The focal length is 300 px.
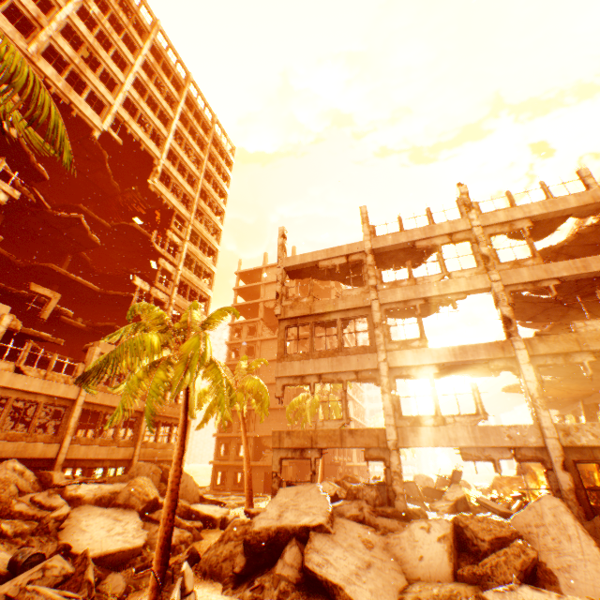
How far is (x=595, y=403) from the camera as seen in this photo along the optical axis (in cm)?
1688

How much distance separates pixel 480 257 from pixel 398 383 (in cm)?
7068

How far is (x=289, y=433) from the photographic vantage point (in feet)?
41.9

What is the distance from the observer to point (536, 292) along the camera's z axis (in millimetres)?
13250

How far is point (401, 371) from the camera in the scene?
40.8ft

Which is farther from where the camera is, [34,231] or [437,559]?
[34,231]

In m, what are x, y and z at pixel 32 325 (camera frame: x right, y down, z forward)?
(-19.99, 1.93, 22.41)

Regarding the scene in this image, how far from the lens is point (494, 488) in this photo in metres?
19.6

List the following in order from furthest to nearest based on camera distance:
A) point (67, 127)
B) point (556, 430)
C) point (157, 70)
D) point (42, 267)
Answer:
point (157, 70) > point (67, 127) > point (42, 267) > point (556, 430)

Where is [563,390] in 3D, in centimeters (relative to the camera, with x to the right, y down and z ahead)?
(1490, 511, 1694)

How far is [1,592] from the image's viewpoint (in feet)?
19.5

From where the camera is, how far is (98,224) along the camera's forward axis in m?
26.6

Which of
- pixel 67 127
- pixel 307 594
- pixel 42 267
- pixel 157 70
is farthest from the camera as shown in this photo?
pixel 157 70

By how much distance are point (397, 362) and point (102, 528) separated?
12991 mm

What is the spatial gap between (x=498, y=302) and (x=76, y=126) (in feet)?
108

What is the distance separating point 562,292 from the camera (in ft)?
43.6

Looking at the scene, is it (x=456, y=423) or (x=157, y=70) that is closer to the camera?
(x=456, y=423)

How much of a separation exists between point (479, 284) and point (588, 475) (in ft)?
49.8

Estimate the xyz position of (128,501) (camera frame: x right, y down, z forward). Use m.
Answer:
(-7.42, 8.72, 13.02)

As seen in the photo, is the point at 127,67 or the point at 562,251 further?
the point at 127,67

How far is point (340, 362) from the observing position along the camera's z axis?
13.4m

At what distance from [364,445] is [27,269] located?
26388 mm

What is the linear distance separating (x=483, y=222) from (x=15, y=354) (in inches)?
1110
